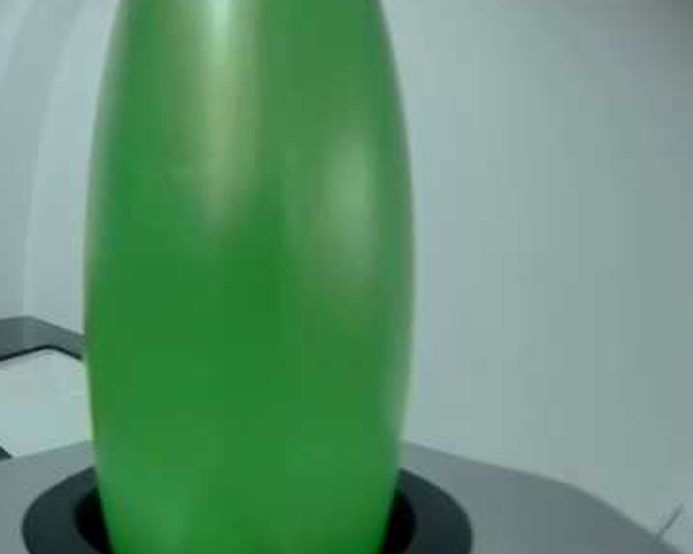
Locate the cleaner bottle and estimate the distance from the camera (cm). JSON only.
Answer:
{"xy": [246, 271], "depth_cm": 4.5}

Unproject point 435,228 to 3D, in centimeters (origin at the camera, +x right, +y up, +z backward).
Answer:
(17.4, 9.2, -58.6)

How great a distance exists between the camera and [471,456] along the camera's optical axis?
599 millimetres

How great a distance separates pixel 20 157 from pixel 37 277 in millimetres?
385

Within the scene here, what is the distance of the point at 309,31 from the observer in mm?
50

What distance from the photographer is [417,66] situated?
57.7cm

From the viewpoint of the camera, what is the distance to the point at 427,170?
0.582 meters

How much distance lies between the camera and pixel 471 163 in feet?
1.918

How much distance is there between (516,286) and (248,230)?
0.657 m

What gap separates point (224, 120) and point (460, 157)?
2.073 ft

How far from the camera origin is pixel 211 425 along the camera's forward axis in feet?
0.140

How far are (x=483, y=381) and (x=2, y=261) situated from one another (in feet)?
4.205

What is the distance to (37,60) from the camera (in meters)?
0.437

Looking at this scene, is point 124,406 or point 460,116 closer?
point 124,406

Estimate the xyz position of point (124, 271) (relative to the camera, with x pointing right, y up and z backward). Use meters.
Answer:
(-0.038, 0.001, -0.040)

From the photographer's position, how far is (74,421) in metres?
0.282

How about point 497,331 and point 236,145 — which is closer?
point 236,145
